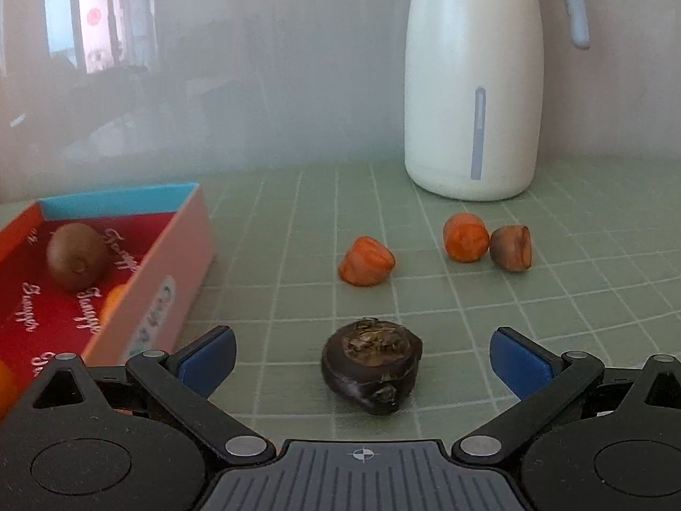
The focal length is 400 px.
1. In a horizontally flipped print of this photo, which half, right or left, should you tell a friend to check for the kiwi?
Right
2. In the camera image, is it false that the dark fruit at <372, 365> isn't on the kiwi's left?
No
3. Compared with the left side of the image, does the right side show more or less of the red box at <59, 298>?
Less
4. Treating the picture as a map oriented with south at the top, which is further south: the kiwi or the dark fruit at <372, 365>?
The kiwi
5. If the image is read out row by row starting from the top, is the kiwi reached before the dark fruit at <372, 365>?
Yes
